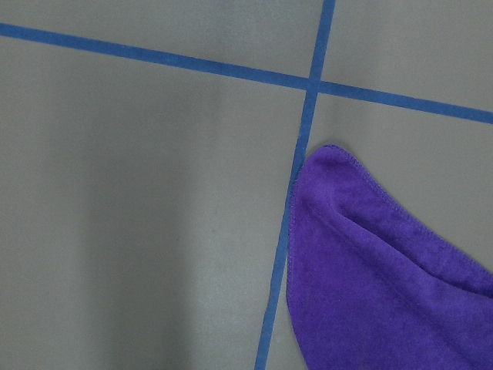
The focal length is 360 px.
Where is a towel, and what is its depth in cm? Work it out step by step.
Location: (384, 296)
Opposite edges: (289, 257), (468, 257)
Size in pixels = 468 - 289 = 179 px
Physical size ≈ 16.5 cm
Distance = focal length × physical size / size in pixels = 360 × 16.5 / 179 = 33.2 cm
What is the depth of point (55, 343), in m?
0.322
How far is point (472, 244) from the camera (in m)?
0.324
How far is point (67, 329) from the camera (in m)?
0.320
